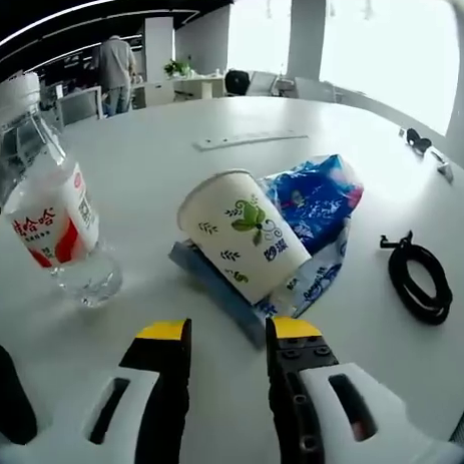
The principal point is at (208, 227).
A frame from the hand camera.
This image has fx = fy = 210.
> In the camera's frame, with x right, y down, z forward, what is the (x, y, z) position of the blue packet in cm?
(9.9, -3.3, 21.1)
> where is the paper cup relative to the camera? answer as x, y, z in cm, using x right, y down, z forward.
(1.3, 0.1, 12.8)
